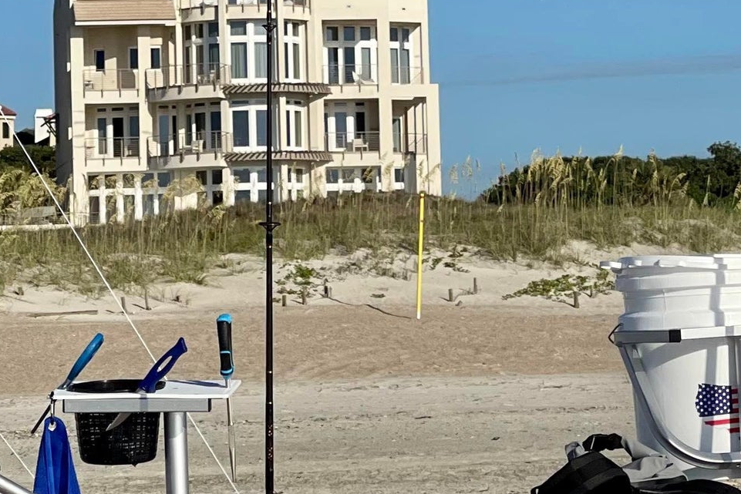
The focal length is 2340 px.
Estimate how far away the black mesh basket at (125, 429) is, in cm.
608.6
